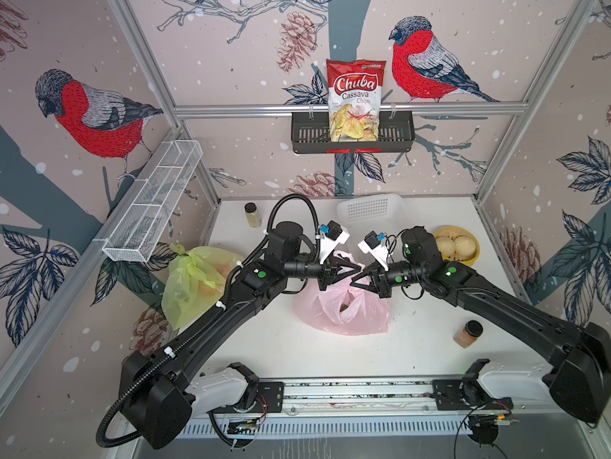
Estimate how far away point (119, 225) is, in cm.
67.8
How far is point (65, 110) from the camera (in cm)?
59.9
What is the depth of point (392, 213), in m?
1.12
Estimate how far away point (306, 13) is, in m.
0.77
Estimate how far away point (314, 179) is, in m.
1.22
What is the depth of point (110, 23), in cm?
71.1
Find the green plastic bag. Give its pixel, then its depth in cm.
(195, 282), 81.7 cm
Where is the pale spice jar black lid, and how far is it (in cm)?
(253, 218), 109.2 cm
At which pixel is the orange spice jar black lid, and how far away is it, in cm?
(465, 337), 78.9 cm
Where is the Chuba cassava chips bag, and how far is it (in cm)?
(354, 86), 86.4 cm
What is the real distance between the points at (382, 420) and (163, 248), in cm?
83.3
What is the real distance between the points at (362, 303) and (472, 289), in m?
0.26
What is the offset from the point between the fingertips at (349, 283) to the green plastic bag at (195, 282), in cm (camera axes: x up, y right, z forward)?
-2.2, -44.7, 11.5
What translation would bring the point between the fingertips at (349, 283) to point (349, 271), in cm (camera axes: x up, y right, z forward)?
3.5, -0.2, -3.1
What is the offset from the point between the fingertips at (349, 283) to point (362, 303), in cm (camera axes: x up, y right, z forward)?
-4.4, 2.9, -2.6
